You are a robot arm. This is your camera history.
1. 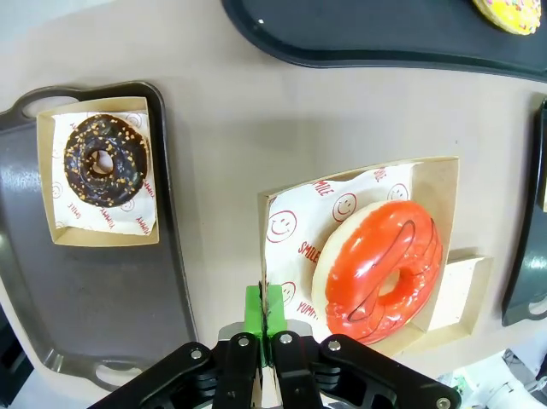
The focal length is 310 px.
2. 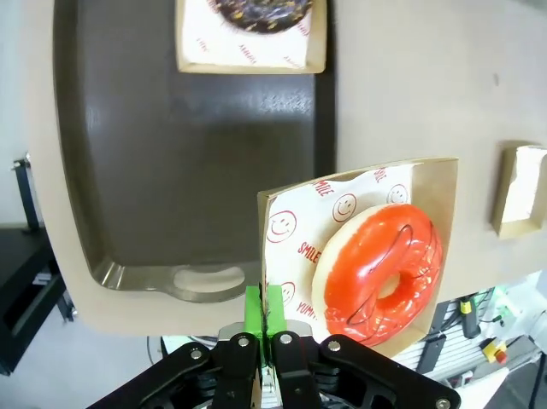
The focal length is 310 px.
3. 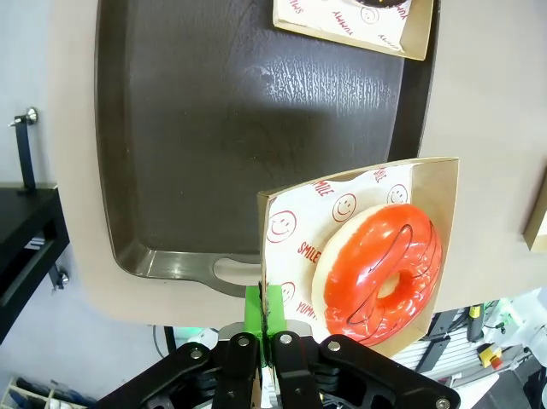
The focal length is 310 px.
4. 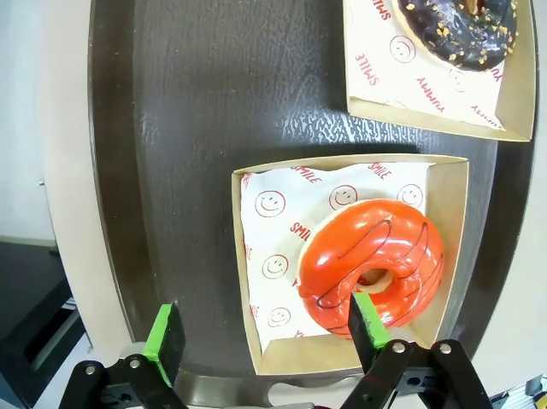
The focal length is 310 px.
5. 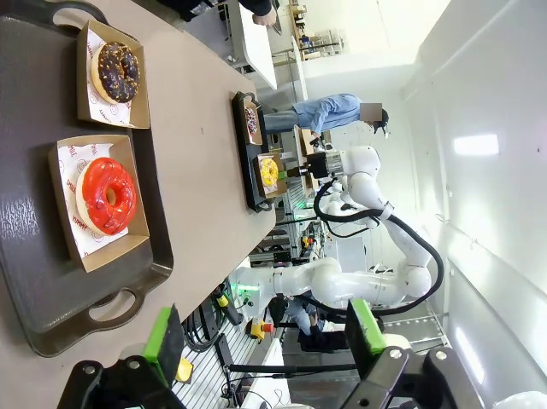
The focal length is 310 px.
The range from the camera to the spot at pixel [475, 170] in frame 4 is one hundred eighty-five millimetres.
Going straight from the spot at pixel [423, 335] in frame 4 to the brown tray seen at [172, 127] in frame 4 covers two hundred twenty-nine millimetres.
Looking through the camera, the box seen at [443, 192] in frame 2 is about one hundred sixty-six millimetres away.
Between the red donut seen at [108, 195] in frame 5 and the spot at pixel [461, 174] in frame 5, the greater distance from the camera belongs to the spot at pixel [461, 174] in frame 5.
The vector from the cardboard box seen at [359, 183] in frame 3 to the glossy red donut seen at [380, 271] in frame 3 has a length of forty-seven millimetres.
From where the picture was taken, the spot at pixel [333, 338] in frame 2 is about one hundred millimetres away.
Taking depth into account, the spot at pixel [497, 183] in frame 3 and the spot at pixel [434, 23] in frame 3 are two hundred twenty-seven millimetres apart.
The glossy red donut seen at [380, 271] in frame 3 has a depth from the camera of one hundred fifty-three millimetres.
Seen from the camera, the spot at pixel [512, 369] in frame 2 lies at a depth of two thousand three hundred seventy-two millimetres.
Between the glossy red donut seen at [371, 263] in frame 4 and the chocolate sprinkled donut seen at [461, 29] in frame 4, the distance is one hundred forty millimetres.
